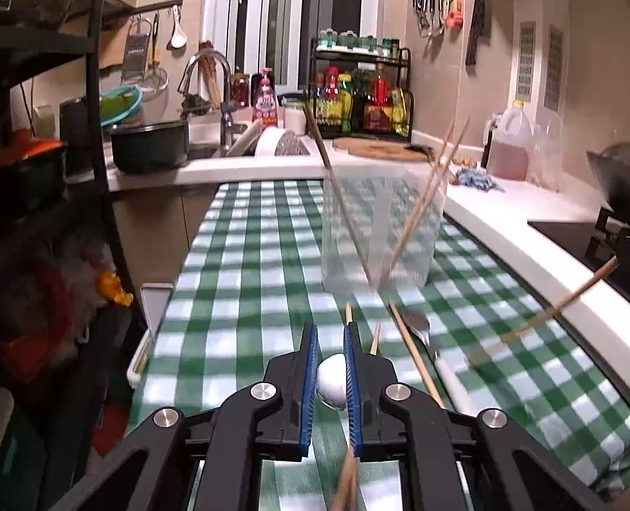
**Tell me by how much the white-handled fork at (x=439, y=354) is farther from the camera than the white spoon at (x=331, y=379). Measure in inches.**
~6.7in

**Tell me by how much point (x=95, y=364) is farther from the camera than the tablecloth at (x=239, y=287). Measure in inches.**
~9.1in

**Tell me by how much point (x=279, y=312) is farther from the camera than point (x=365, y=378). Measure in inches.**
~10.5in

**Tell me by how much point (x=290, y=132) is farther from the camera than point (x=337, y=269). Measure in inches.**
~22.5in

